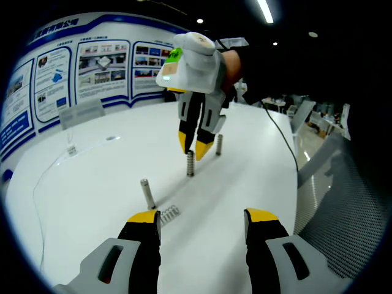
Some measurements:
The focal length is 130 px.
Q: What depth would a depth sensor at the camera report for the bare pin @ column 145, row 193? Use cm. No need to be exact. Just the number.
A: 16
Q: From where the camera is, is the point at column 211, row 90 the more distant one compared to the loose spring @ column 170, row 213? (yes/no)
A: no
Q: is the point at column 185, row 248 behind the point at column 93, row 116 depth-wise
(yes/no)
A: no
Q: What's the distance to the point at column 150, row 106 from the camera position? Use cm. No need to be exact. Just the number.
A: 103
